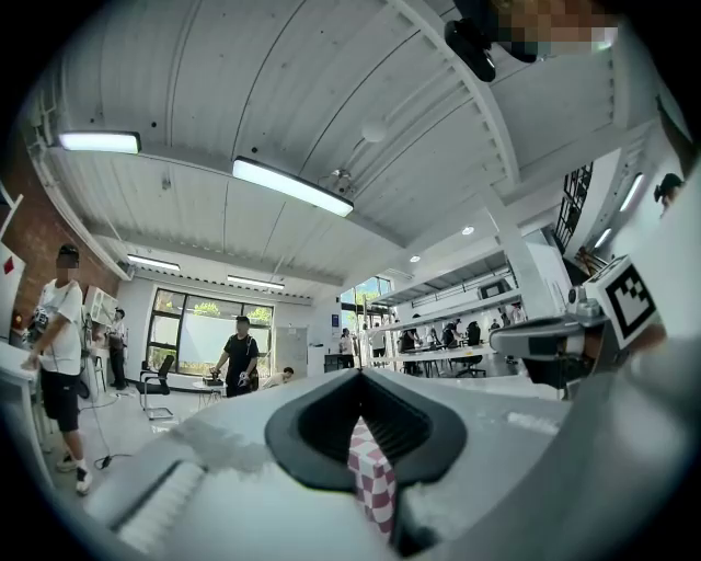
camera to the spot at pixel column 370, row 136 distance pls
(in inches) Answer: 38.6 inches
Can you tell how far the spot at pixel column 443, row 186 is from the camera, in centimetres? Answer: 170.3 centimetres
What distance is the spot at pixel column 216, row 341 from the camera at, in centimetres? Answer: 352.3 centimetres
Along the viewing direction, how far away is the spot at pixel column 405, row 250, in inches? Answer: 104.8 inches
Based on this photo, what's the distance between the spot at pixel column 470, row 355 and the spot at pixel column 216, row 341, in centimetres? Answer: 535.3 centimetres
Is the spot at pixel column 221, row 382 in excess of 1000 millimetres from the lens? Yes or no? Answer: yes
